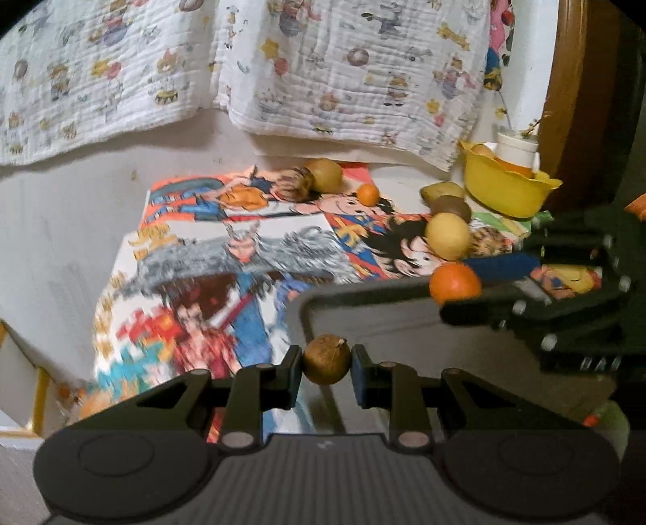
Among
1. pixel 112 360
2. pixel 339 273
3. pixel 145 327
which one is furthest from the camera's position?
pixel 339 273

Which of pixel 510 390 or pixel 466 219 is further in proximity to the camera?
pixel 466 219

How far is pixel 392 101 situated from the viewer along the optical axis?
1.409 ft

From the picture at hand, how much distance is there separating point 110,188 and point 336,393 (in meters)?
0.481

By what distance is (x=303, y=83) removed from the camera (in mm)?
365

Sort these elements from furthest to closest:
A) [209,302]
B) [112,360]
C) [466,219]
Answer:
[466,219] → [209,302] → [112,360]

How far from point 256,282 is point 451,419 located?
0.719 ft

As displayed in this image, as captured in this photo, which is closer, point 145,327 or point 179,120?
point 145,327

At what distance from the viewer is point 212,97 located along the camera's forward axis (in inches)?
14.28

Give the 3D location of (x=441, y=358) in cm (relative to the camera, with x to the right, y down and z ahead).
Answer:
(9.6, 6.6, 23.0)

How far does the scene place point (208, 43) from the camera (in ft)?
0.973

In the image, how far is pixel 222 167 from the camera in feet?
1.471

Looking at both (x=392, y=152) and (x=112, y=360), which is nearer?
(x=112, y=360)

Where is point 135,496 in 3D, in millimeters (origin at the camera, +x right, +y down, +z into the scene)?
(-34, 38, 34)

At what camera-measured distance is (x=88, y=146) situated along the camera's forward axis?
33.1cm

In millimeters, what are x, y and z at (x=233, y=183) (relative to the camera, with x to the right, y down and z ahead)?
(-146, -151, 440)

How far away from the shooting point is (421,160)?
0.538 meters

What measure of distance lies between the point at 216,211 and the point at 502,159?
1.632ft

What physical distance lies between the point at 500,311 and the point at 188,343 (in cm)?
21.2

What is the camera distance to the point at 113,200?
407 mm

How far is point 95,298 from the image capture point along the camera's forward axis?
0.505 m

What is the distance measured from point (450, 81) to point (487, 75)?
0.422 feet

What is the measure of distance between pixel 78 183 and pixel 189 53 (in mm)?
287
